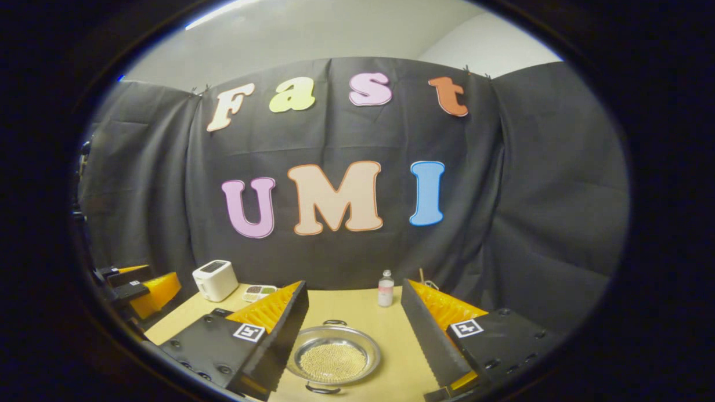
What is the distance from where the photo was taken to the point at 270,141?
29.25 inches

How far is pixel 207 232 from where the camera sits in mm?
733

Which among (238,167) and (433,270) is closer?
(238,167)

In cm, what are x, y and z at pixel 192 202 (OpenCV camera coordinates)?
(-88.6, -0.4, 71.7)

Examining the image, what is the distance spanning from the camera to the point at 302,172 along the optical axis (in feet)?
2.498

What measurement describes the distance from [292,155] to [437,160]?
2.167 feet

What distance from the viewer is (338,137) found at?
766 millimetres

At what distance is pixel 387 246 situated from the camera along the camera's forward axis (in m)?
0.812

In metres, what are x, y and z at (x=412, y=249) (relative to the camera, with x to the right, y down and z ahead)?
(0.262, 0.255, 0.826)

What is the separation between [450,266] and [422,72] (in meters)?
1.218

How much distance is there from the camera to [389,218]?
802mm

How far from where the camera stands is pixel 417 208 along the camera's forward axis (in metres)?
0.806

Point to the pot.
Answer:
(333, 360)

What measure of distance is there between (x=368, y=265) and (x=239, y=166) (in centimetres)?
80.0

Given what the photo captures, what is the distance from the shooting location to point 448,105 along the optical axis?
79.5cm

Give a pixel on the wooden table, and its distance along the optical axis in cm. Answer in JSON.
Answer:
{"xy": [352, 310], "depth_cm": 65.3}

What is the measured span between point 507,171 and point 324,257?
1048mm
